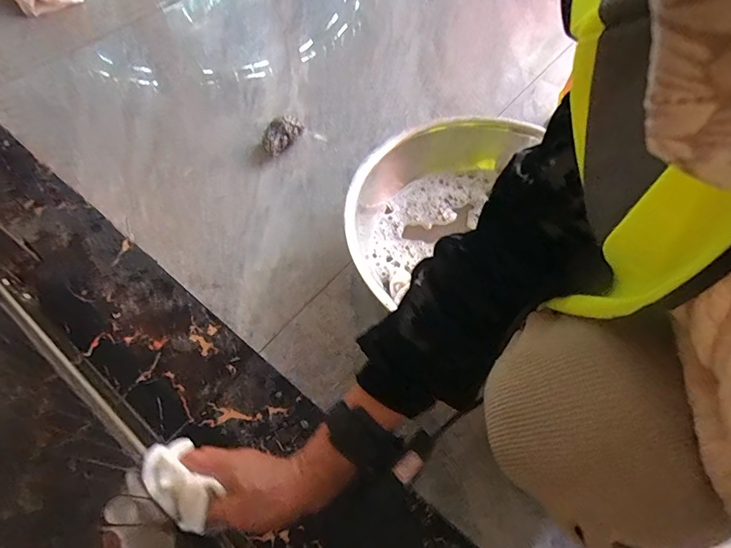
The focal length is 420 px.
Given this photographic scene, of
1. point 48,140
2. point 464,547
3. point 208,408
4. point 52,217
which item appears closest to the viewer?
point 464,547

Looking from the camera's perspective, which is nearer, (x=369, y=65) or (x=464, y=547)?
(x=464, y=547)

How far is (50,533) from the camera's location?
50.9cm

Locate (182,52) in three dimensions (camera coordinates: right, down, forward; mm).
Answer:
(-402, -487, 925)

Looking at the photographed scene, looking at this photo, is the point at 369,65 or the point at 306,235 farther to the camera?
the point at 369,65

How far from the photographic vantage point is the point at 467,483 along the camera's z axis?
19.37 inches

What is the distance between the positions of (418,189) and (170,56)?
0.638m

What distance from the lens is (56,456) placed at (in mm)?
550

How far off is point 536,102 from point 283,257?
24.03 inches

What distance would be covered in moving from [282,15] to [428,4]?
360 millimetres

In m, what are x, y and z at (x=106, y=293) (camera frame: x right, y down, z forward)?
(-0.377, 0.028, 0.613)

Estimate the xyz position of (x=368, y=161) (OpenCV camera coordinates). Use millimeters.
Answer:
(4, -164, 611)

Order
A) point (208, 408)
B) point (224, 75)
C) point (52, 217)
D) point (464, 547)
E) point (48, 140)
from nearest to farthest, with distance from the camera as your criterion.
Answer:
1. point (464, 547)
2. point (208, 408)
3. point (52, 217)
4. point (48, 140)
5. point (224, 75)

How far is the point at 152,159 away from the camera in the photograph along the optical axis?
0.753 m

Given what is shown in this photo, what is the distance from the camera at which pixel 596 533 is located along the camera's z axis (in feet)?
0.769

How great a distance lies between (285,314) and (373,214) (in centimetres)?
20.7

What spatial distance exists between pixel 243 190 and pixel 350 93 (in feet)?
1.061

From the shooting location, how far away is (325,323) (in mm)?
596

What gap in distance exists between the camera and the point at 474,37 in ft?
3.194

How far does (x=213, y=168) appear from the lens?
74.6 centimetres

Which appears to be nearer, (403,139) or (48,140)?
(403,139)

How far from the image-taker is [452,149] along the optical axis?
0.595 metres

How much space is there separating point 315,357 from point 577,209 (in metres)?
0.415
